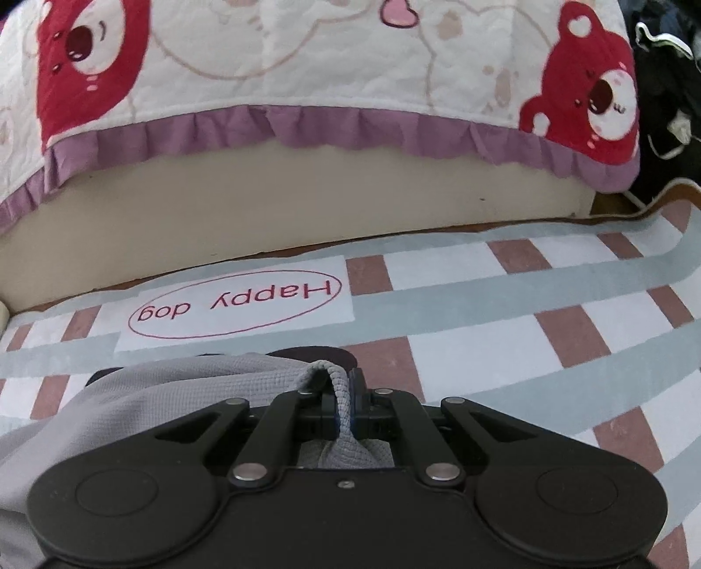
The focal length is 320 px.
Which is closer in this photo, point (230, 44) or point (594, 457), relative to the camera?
point (594, 457)

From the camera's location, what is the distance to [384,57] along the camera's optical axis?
0.25 meters

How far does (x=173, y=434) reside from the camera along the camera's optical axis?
0.07 m

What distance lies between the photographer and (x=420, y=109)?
0.917ft

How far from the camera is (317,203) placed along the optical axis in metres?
0.38

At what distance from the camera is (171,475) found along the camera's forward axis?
0.05m

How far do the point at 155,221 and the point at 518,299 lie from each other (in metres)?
0.45

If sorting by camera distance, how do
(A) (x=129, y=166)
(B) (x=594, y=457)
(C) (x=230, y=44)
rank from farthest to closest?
(A) (x=129, y=166) → (C) (x=230, y=44) → (B) (x=594, y=457)

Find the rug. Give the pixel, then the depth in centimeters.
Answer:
(482, 350), 27.8 centimeters

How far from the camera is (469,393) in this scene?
0.820 ft

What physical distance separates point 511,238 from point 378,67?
0.894ft

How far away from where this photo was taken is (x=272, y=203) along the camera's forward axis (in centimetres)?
37.0

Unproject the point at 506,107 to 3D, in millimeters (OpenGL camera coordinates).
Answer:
(182, 226, -285)

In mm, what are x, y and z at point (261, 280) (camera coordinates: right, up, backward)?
(-99, 34, -382)

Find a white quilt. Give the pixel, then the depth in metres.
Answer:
(306,47), 0.239 metres

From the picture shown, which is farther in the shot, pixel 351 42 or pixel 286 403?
pixel 351 42

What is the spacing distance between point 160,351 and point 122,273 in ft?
0.62

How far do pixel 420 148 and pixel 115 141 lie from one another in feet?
1.08

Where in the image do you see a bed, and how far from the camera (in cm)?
(306,192), 36.4 cm

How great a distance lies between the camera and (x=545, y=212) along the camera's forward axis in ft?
1.34
